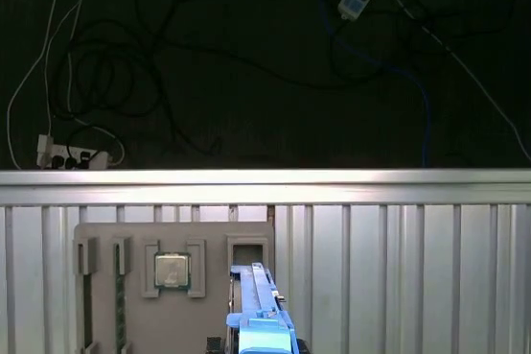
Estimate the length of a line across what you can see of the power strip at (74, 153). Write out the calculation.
Actual span ≈ 22.5 cm
Endpoints: (38, 151), (109, 156)
Apparent span = √((109 − 38)² + (156 − 151)²) = 71 px
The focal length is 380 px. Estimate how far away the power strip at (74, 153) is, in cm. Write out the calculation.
Depth = focal length × actual span ÷ apparent span = 380 × 22.5 ÷ 71 = 120.4 cm
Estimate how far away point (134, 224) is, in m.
0.392
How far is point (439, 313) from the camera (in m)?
0.408
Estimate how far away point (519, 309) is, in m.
0.409
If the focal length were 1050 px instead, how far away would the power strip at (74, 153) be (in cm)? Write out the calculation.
Depth = focal length × actual span ÷ apparent span = 1050 × 22.5 ÷ 71 = 332.7 cm
